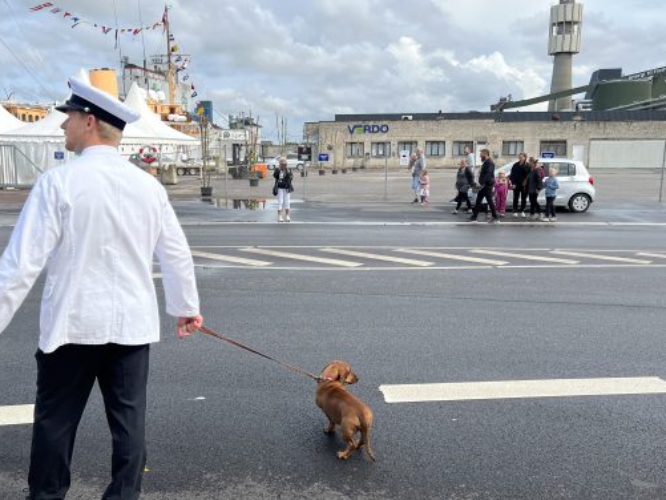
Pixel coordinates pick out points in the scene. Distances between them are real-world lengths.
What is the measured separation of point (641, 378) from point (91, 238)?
14.1ft

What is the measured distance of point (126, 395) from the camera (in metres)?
2.54

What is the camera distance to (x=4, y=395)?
4168mm

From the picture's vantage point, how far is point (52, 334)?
2.34 meters

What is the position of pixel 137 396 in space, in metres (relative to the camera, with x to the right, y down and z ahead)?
(-0.85, 0.64, 2.58)

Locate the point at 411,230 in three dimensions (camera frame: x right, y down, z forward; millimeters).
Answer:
(1850, -457, 14365)

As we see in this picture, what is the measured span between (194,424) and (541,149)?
60433 mm

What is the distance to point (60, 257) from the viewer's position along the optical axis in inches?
91.8

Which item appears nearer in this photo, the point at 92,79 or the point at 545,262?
the point at 545,262

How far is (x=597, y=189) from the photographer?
29.4m

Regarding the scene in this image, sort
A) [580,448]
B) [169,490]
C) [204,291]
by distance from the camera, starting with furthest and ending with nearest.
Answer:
[204,291] > [580,448] > [169,490]

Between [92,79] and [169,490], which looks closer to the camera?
[169,490]

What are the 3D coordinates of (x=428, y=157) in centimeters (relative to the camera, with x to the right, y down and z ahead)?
(959, -929, 6107)

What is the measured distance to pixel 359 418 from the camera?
3375 millimetres

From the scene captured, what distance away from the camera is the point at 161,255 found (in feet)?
8.72

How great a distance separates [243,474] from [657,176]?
4601 cm

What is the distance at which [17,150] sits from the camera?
88.3 feet

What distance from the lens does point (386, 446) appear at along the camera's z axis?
3.63m

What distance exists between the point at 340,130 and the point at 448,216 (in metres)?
45.8

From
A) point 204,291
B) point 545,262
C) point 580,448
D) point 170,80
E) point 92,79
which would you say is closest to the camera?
point 580,448

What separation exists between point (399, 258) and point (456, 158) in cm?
5248

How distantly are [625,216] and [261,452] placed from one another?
1756 cm

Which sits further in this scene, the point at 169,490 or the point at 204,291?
the point at 204,291
